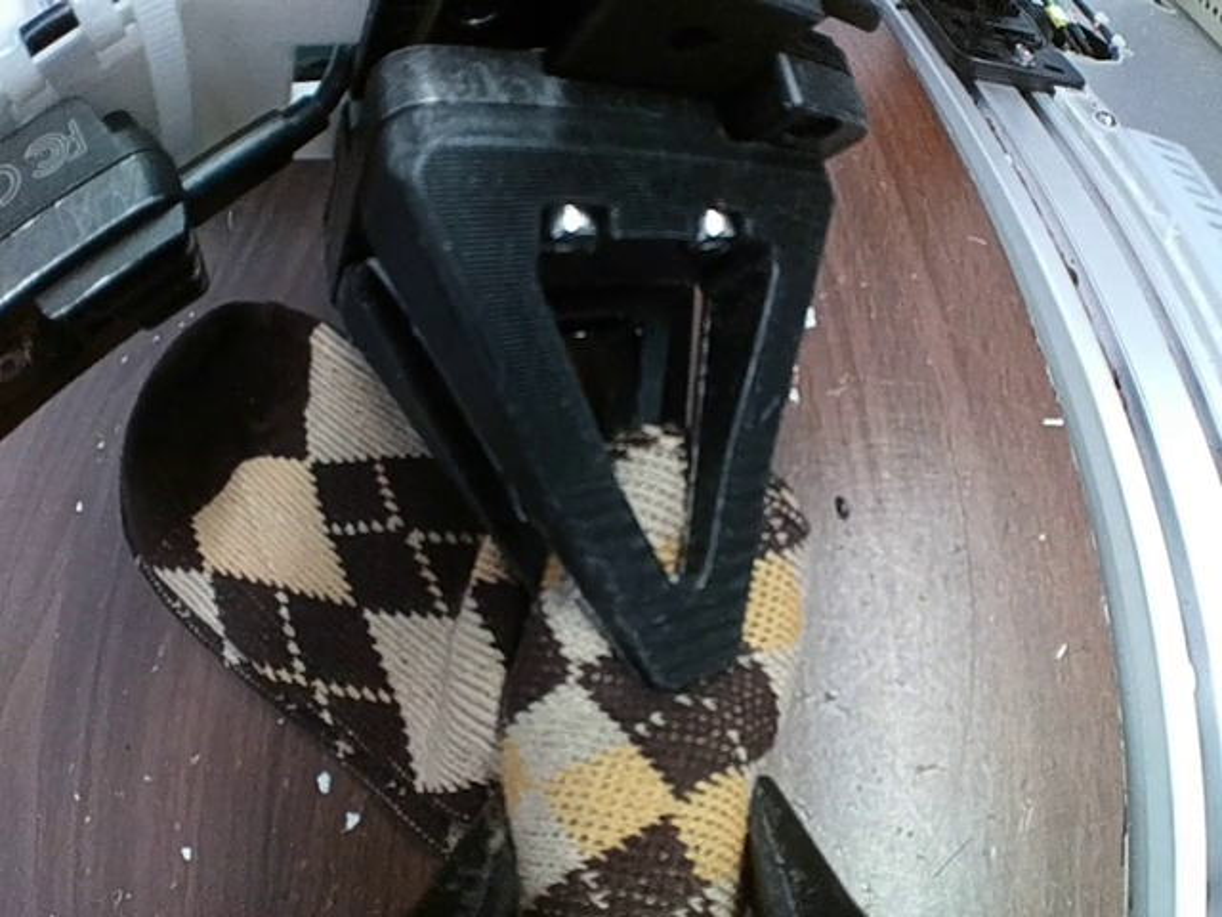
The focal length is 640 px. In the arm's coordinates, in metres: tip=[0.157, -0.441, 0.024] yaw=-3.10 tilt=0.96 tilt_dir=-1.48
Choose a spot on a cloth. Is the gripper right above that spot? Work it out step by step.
Cloth: at (294, 524)
Spot straight below the gripper: (633, 805)
Gap right in the image ≈ -0.072 m
Gap up in the image ≈ 0.051 m
Image right, in the arm's axes = (cos(yaw), sin(yaw)) = (cos(-3.10), sin(-3.10)) = (-0.999, -0.042)
Image up, in the arm's axes = (-sin(yaw), cos(yaw)) = (0.042, -0.999)
Move = gap right × image right + gap up × image up = -0.072 × (-0.999, -0.042) + 0.051 × (0.042, -0.999) = (0.074, -0.048) m
New position = tip + move = (0.157, -0.441) + (0.074, -0.048) = (0.231, -0.489) m
Length of the move = √(0.074² + (-0.048)²) = 0.088 m
Lined up (within 0.02 m)? 0.088 ≥ 0.02, so no
